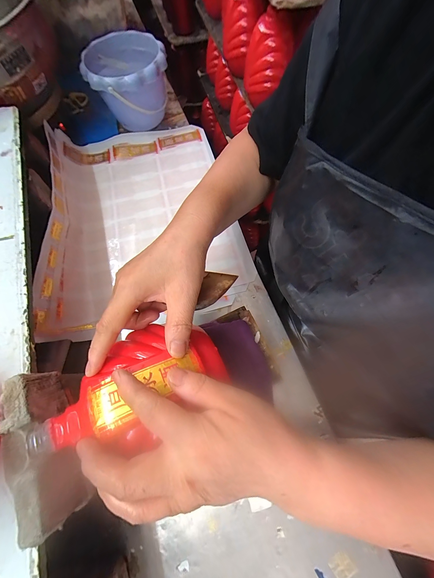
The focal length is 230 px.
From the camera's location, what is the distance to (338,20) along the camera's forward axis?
182 millimetres

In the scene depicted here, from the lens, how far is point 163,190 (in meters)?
0.456

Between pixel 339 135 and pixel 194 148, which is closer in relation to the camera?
pixel 339 135

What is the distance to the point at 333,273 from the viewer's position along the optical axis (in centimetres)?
22.2

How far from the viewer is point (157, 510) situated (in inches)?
6.18

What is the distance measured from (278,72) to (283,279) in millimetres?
434

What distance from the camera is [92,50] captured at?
0.462 meters

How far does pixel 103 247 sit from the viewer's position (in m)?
0.414

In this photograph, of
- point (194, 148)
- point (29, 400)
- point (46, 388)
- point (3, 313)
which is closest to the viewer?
point (29, 400)

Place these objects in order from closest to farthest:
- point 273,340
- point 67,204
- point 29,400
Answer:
point 29,400 < point 273,340 < point 67,204

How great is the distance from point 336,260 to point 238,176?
0.507 ft

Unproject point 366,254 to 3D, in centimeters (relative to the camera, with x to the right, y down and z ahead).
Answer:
(12.7, -2.9, 19.6)

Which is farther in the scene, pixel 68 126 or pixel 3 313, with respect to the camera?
pixel 68 126

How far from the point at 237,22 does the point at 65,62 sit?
40.3cm

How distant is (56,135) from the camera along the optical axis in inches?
17.39

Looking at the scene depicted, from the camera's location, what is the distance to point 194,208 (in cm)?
22.7

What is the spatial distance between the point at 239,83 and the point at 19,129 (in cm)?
48.8

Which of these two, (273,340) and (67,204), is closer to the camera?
(273,340)

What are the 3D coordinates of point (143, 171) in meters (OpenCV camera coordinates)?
(-0.150, -0.242, 0.476)

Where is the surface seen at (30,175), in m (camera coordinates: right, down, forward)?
(-0.262, -0.160, 0.326)

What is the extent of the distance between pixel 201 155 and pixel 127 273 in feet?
1.296

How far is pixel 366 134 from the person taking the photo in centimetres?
18.7

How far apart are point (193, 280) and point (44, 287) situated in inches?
10.28
